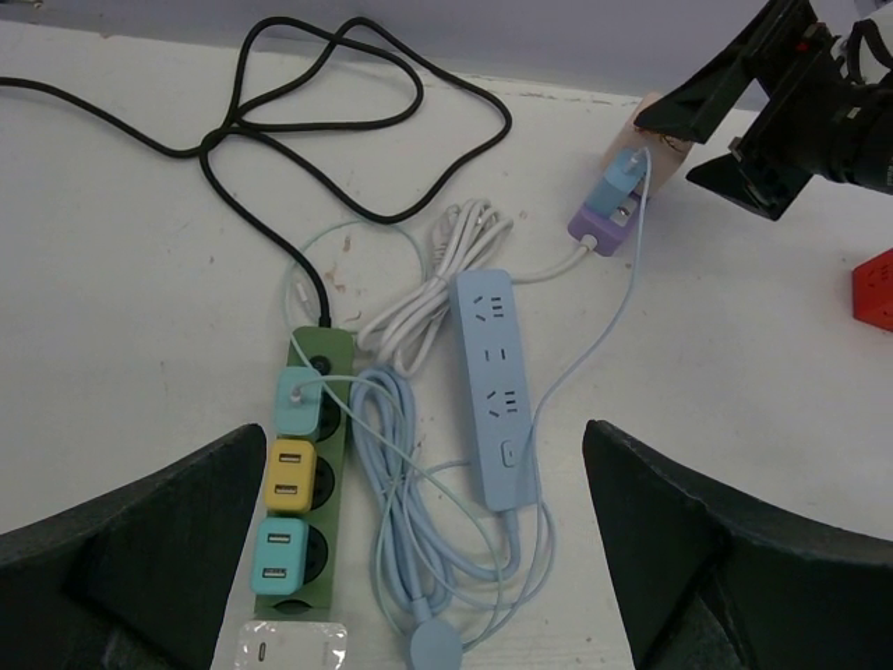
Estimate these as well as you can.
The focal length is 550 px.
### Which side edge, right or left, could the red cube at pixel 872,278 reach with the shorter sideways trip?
right

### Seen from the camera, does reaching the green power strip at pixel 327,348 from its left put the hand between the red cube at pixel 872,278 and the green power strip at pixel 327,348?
no

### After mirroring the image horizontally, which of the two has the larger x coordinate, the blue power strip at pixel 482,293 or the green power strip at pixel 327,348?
the green power strip

